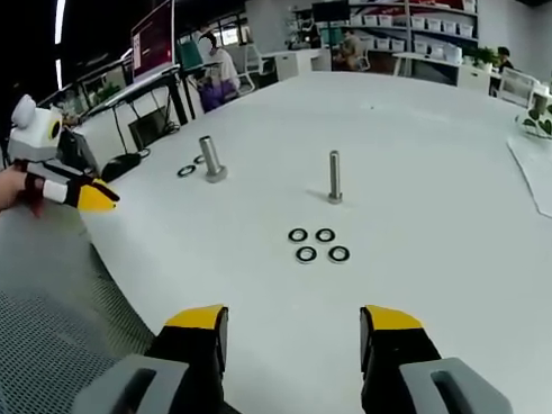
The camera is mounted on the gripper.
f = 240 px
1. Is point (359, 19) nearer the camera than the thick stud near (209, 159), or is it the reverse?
thick stud near (209, 159)
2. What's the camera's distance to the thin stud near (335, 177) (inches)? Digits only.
9.9
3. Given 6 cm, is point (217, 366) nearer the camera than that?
nope
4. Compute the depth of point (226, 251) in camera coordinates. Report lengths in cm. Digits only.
23.9
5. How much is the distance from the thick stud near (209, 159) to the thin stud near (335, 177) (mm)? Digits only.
184
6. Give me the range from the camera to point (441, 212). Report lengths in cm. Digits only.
22.3
